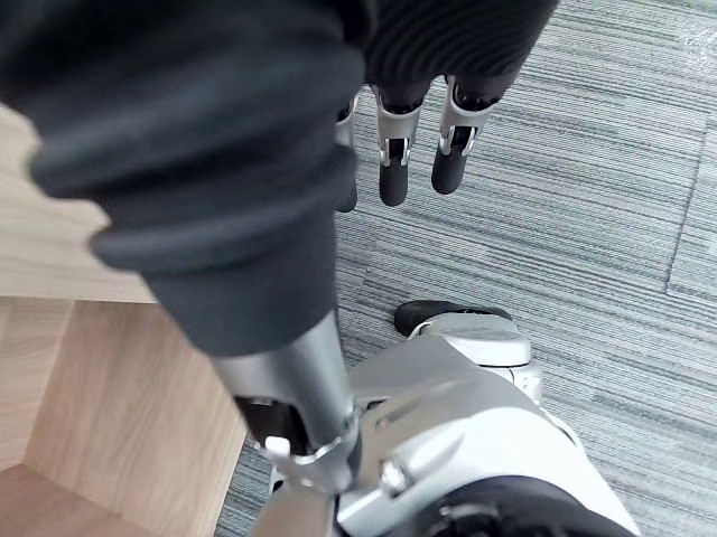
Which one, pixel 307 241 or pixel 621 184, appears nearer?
pixel 307 241

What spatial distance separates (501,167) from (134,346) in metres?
0.728

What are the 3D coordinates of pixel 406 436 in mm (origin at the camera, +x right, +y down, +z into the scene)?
(23, 62, 134)

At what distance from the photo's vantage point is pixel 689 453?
52.0 cm

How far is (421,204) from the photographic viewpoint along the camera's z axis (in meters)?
0.627

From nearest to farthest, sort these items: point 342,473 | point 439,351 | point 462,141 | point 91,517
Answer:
point 342,473 → point 462,141 → point 439,351 → point 91,517

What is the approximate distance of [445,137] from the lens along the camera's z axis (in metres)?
0.153

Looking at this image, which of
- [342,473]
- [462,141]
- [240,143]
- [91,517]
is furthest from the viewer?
[91,517]

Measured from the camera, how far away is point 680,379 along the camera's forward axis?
0.532 m

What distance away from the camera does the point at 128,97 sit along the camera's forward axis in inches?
1.50

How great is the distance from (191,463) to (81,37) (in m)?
0.677

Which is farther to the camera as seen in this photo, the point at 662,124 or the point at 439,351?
the point at 662,124

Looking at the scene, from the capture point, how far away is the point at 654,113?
0.570m

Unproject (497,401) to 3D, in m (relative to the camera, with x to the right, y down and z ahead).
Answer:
(0.059, 0.048, 0.135)

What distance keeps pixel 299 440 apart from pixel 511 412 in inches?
3.83

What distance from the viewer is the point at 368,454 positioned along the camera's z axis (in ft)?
0.450

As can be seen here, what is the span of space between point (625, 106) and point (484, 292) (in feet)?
1.303

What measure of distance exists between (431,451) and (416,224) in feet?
1.737

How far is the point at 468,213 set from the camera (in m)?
0.611

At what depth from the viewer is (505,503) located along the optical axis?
0.115 m

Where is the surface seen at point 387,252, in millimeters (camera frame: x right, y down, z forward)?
(71, -53, 630)

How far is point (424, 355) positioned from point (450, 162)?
10.0 cm

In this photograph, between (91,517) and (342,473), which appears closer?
(342,473)
